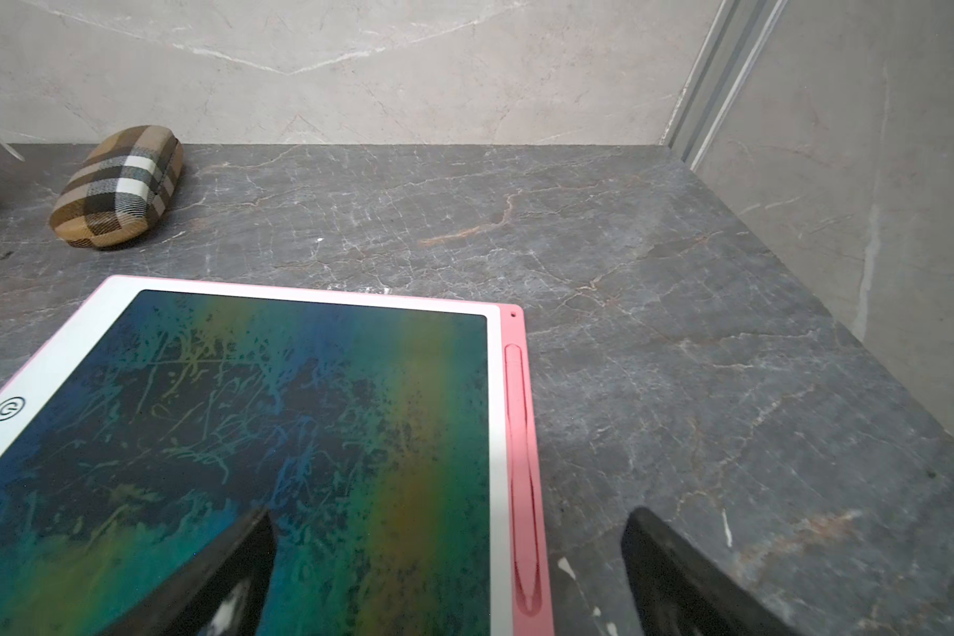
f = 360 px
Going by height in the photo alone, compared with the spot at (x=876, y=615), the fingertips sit higher.
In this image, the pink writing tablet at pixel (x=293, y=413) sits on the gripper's left.
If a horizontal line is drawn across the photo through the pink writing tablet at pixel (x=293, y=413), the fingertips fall below it.
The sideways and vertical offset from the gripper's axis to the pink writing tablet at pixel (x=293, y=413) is 0.09 meters to the left and 0.04 meters down.
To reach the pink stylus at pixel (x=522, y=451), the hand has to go right.
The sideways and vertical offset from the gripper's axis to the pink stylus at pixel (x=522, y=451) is 0.03 meters to the right and 0.05 meters down.
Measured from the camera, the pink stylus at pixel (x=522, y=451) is 0.18 meters away.
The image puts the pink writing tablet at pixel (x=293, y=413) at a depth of 0.18 meters.
